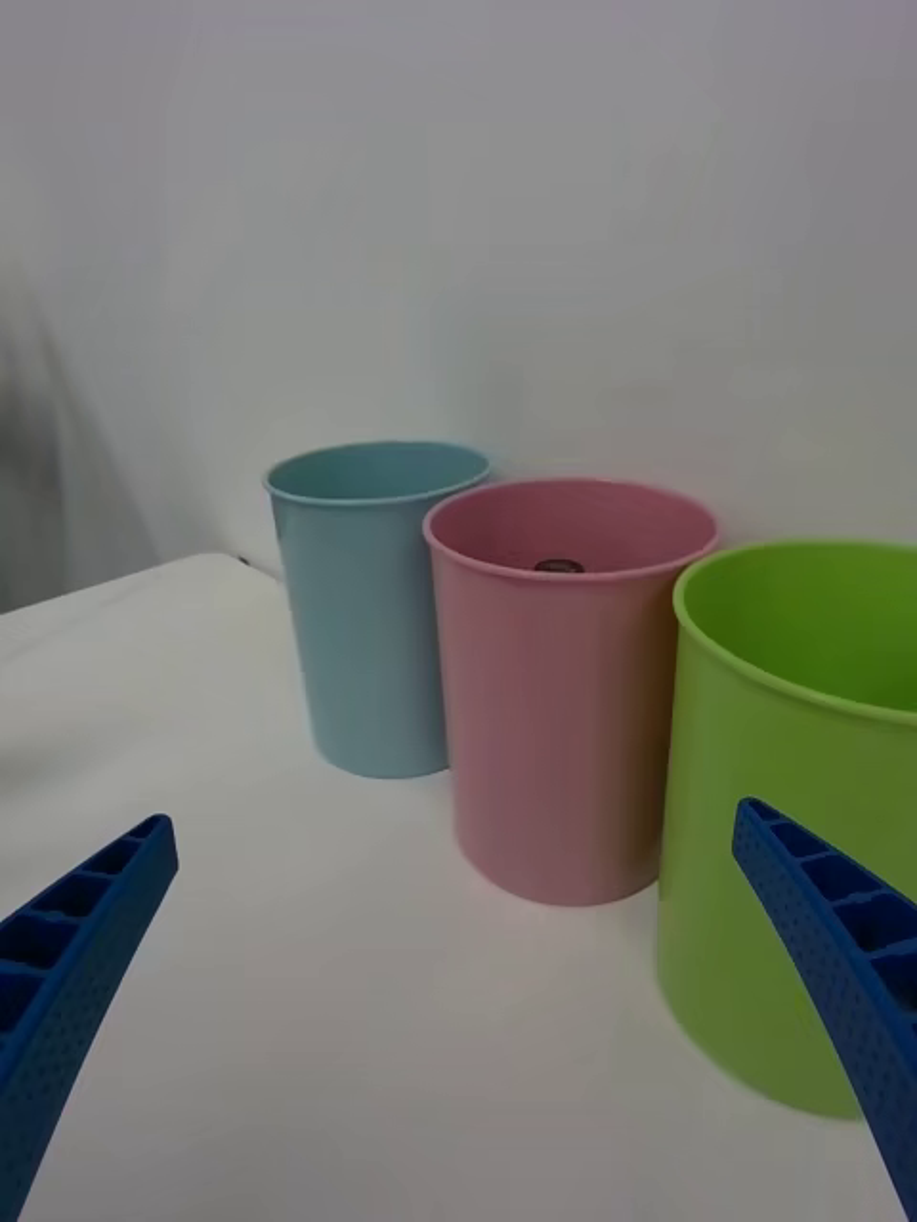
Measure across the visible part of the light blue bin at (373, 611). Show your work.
Real size ≈ 26.5 cm
Edge pixels: (378, 443), (378, 778)
Apparent size = 778 − 443 = 335 px
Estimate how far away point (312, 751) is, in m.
0.61
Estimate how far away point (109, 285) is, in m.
0.99
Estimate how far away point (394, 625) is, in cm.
50.6
